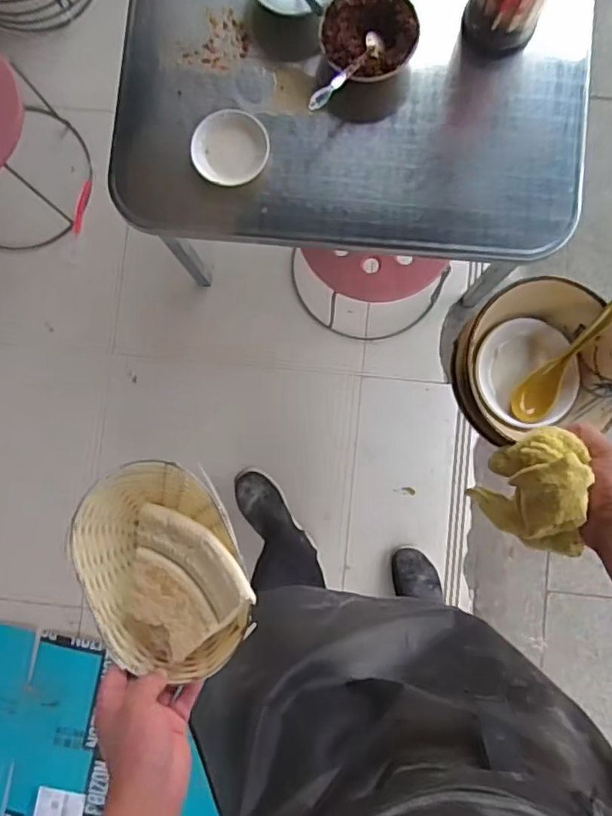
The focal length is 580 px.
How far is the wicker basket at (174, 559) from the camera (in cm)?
55.9
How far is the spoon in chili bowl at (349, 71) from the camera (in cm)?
79.7
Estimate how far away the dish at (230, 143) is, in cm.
83.5
